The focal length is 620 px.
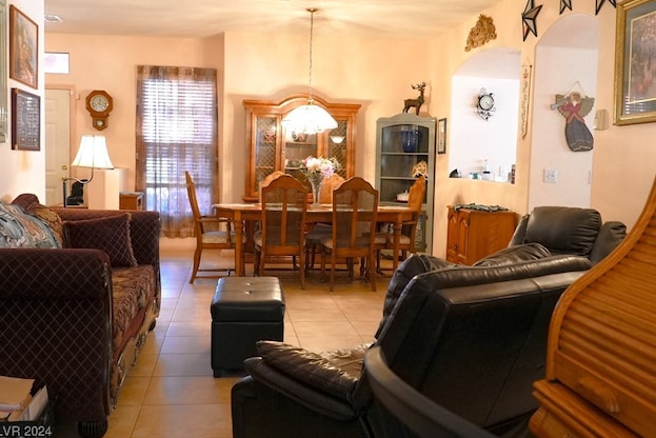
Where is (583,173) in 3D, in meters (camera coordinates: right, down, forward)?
(2.23, -0.40, 5.43)

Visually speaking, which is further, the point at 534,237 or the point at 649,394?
the point at 534,237

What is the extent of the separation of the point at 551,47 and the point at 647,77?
1.63 meters

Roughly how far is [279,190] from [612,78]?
2.79 meters

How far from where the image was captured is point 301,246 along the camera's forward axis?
18.8ft

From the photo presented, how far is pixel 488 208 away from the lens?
5.76 meters

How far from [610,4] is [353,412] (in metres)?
3.65

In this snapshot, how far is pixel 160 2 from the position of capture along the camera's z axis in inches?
247

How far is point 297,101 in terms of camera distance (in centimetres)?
760

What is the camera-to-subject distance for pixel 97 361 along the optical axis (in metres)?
2.56

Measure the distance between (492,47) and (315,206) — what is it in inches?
92.7

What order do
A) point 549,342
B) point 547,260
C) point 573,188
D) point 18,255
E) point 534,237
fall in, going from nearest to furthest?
point 549,342 < point 547,260 < point 18,255 < point 534,237 < point 573,188

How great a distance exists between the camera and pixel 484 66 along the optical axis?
687 cm

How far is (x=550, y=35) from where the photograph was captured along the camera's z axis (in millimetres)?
5141

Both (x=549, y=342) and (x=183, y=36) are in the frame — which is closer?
(x=549, y=342)

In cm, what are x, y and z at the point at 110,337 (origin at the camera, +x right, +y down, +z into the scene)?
(-92, 50, 263)

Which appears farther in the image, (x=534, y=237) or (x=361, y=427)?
(x=534, y=237)

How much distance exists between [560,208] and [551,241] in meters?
0.26

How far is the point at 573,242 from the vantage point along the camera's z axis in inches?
156

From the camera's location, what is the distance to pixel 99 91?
7841mm

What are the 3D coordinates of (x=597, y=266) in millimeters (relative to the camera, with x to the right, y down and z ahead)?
(579, 103, 1337)

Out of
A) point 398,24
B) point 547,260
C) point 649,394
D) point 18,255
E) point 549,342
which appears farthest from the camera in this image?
point 398,24

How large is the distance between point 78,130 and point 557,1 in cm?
582
